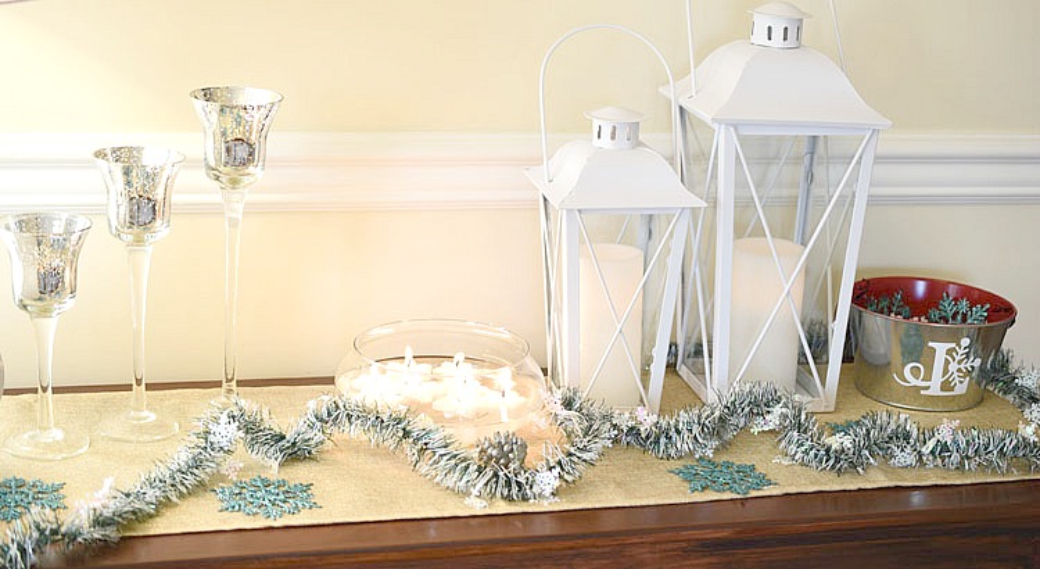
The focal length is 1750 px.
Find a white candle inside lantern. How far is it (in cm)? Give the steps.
Location: (605, 326)
Endpoints: (609, 243), (614, 405)
Apparent span = sqrt((614 - 609)**2 + (405 - 243)**2) = 162 px
Real span ~ 18.5 cm
Distance from the camera = focal length * real span / apparent span = 1750 * 18.5 / 162 = 199.8 cm
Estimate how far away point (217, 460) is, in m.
1.819
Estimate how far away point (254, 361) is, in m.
2.153
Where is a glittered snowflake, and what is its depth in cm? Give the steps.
Location: (265, 497)
Endpoints: (217, 496), (312, 498)
Apparent span = sqrt((312 - 217)**2 + (498 - 496)**2) = 95 px
Real span ~ 9.8 cm
Distance from the camera = focal length * real span / apparent span = 1750 * 9.8 / 95 = 180.5 cm
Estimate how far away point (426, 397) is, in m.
1.922
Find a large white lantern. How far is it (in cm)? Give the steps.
Location: (610, 253)
Endpoints: (605, 25), (616, 405)
Apparent span = sqrt((616 - 605)**2 + (405 - 25)**2) = 380 px
Real span ~ 43.1 cm
Distance from the camera = focal length * real span / apparent span = 1750 * 43.1 / 380 = 198.5 cm
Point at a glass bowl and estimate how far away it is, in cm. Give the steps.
Location: (447, 375)
Endpoints: (344, 358), (541, 389)
Apparent span = sqrt((541 - 344)**2 + (389 - 358)**2) = 199 px
Real span ~ 22.2 cm
Distance from the camera = focal length * real span / apparent span = 1750 * 22.2 / 199 = 195.2 cm
